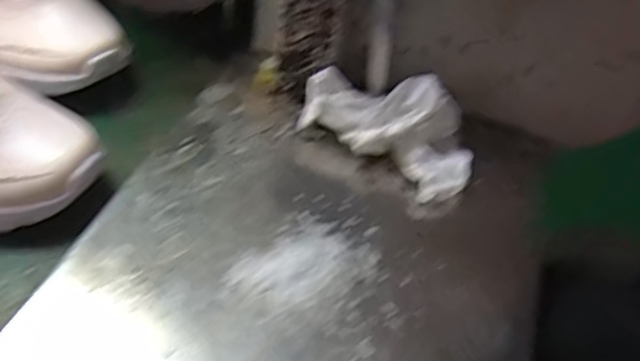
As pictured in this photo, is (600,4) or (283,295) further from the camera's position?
(600,4)

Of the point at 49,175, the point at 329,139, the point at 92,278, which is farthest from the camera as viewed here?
the point at 329,139

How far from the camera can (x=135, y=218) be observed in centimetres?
33.6

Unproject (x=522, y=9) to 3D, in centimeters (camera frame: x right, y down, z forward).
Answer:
(12.0, -10.1, 37.5)

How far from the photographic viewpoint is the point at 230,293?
0.310 meters

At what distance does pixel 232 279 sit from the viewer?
31.6 centimetres

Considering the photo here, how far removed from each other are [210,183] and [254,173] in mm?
28

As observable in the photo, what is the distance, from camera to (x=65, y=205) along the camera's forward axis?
1.138 feet

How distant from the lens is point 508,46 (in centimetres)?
39.7

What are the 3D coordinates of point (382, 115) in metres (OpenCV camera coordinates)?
(0.039, -0.040, 0.387)

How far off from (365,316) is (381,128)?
12.1 centimetres

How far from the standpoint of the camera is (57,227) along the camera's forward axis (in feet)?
1.183

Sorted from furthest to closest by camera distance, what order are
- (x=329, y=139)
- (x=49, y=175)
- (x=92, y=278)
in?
(x=329, y=139)
(x=49, y=175)
(x=92, y=278)

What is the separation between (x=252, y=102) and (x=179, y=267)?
0.465 feet

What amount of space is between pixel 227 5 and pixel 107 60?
0.299 ft

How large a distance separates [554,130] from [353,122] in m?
0.147

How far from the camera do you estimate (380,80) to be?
16.28 inches

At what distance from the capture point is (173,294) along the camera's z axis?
0.305m

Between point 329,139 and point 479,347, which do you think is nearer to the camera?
point 479,347

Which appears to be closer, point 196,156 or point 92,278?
point 92,278

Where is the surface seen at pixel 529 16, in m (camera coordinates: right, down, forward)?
(0.125, -0.098, 0.377)

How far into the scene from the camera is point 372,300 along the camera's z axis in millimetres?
318

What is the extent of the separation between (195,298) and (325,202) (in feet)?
0.324
